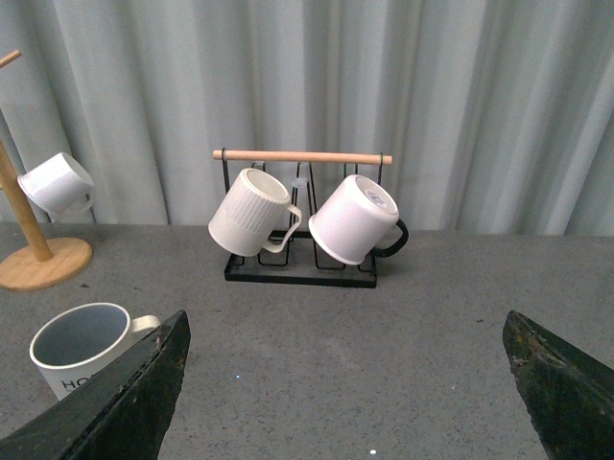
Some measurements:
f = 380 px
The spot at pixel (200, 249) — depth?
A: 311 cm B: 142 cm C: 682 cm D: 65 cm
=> D
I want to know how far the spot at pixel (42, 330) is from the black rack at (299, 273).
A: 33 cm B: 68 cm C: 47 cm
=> A
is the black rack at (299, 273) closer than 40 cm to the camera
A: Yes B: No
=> B
